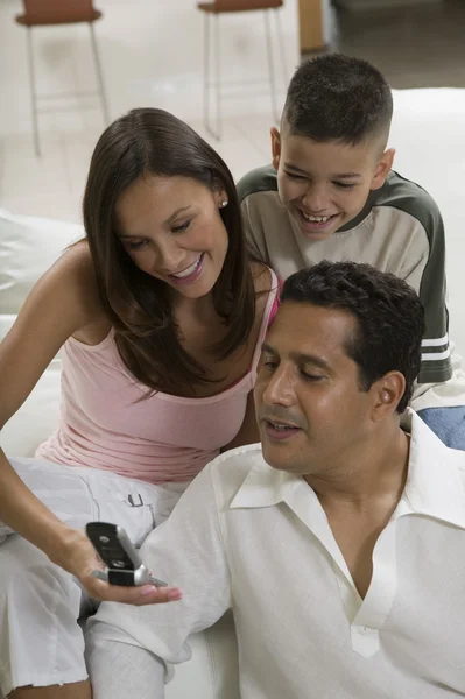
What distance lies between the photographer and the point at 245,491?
1571mm

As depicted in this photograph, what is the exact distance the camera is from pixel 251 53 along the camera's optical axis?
616 centimetres

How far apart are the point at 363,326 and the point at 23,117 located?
512 centimetres

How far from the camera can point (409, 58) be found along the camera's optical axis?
6875mm

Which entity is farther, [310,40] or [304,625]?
[310,40]

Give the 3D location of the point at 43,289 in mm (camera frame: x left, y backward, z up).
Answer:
(317, -1714, 101)

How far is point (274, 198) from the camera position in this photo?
2039 millimetres

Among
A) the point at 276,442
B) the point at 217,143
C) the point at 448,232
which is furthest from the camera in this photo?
the point at 217,143

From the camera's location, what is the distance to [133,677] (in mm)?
1500

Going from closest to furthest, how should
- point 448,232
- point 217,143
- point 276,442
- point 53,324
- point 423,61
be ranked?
point 276,442 < point 53,324 < point 448,232 < point 217,143 < point 423,61

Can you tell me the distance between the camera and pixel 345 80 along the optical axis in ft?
6.22

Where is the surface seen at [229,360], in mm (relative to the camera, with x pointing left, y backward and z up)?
(7, -1896, -21)

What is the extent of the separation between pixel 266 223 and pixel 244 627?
2.72 ft

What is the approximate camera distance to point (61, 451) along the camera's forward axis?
6.44 feet

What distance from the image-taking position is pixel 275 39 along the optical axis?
6133 mm

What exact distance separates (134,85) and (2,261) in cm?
384

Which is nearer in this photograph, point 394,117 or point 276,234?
point 276,234

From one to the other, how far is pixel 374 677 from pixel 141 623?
356 millimetres

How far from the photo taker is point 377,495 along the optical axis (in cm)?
155

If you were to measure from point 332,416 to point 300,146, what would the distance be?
0.61 meters

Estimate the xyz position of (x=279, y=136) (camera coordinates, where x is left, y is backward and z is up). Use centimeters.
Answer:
(-9, -198, 41)

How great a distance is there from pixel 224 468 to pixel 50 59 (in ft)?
16.4
